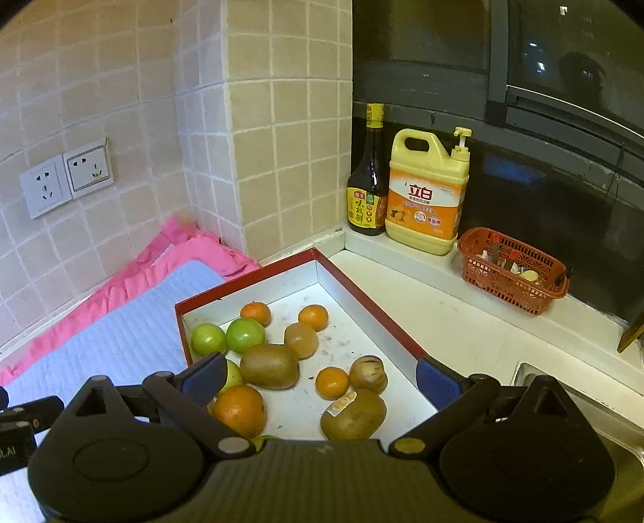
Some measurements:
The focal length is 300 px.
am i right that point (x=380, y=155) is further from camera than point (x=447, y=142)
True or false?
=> true
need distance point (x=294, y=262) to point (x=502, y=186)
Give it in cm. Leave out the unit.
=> 39.3
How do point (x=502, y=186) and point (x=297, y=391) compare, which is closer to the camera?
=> point (x=297, y=391)
